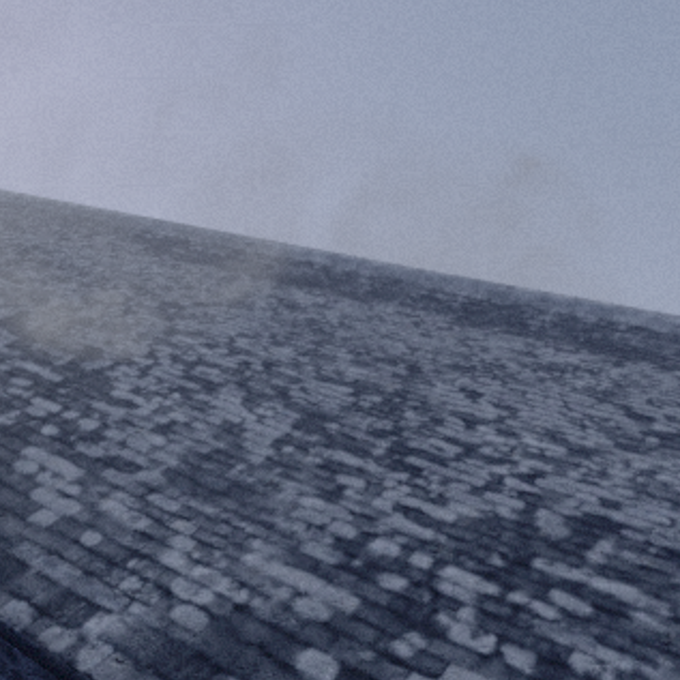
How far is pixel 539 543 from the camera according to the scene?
6.31 meters

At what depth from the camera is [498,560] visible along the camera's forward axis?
607 cm

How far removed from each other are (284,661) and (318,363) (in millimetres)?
5285

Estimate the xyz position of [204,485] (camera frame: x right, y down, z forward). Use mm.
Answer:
(-1437, 1555, 7011)

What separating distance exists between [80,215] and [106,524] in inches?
452

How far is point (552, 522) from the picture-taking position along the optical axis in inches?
260

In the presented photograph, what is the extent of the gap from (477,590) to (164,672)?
8.82 feet

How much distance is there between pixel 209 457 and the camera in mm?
7494

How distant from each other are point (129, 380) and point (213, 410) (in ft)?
4.73

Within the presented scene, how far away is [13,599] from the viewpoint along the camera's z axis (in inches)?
211

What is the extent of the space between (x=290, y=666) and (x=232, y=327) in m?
6.64

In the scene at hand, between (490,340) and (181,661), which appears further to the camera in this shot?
(490,340)

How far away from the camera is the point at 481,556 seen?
6111mm

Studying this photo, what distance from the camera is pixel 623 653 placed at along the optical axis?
202 inches

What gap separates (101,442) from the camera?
7.65 meters

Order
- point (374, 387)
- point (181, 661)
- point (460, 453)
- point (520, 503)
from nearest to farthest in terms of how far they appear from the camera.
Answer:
point (181, 661), point (520, 503), point (460, 453), point (374, 387)

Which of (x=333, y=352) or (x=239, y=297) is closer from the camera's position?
(x=333, y=352)

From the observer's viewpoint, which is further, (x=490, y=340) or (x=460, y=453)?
(x=490, y=340)

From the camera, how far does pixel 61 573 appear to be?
5684 millimetres

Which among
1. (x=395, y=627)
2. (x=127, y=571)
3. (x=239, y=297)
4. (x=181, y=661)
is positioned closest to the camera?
(x=181, y=661)

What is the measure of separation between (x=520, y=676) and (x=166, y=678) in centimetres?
264

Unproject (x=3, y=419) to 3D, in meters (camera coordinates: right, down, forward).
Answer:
(-4.15, 0.97, 8.02)

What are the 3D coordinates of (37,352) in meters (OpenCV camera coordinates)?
(-4.43, 0.20, 9.74)
